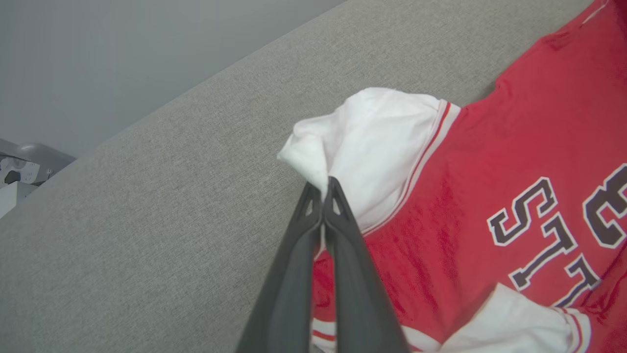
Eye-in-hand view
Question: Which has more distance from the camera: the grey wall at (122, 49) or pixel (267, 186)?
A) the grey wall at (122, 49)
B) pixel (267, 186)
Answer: A)

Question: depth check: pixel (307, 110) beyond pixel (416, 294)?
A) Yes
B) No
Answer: A)

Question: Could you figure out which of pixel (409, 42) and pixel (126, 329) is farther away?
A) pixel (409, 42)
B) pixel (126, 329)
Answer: A)

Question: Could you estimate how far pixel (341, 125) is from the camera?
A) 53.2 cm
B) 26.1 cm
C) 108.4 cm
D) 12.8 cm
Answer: D)

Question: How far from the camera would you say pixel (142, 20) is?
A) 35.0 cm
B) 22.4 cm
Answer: A)

